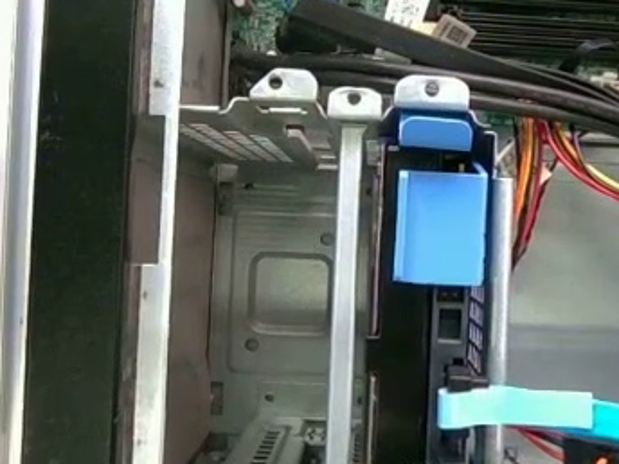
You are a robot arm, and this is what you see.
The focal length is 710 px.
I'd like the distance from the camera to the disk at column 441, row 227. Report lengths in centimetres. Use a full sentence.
The disk at column 441, row 227 appears at a camera distance of 16.2 centimeters.

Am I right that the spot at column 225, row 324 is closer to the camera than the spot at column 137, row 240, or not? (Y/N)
N

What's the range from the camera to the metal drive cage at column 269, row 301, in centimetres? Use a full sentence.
Relative to the camera, the metal drive cage at column 269, row 301 sits at a depth of 32.1 centimeters.

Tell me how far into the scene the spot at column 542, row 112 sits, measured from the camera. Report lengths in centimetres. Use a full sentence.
From the viewpoint of this photo, the spot at column 542, row 112 is 23.5 centimeters away.

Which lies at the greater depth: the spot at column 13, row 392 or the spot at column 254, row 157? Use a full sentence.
Comparing the spot at column 13, row 392 with the spot at column 254, row 157, the object at greater depth is the spot at column 13, row 392.

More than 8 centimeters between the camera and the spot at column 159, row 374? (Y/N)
Y

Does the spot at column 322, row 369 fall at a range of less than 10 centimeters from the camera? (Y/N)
N

